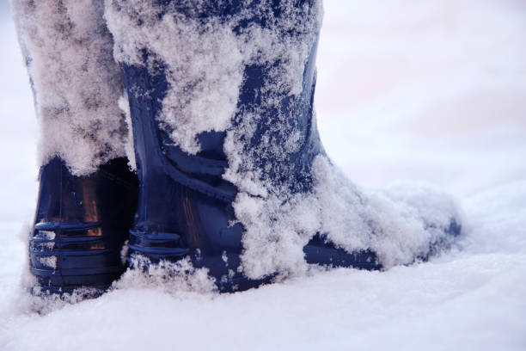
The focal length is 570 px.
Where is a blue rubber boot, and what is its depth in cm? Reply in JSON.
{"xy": [81, 226], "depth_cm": 49.5}
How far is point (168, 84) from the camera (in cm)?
45.6
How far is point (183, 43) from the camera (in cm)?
44.8
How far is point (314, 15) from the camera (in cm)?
49.2
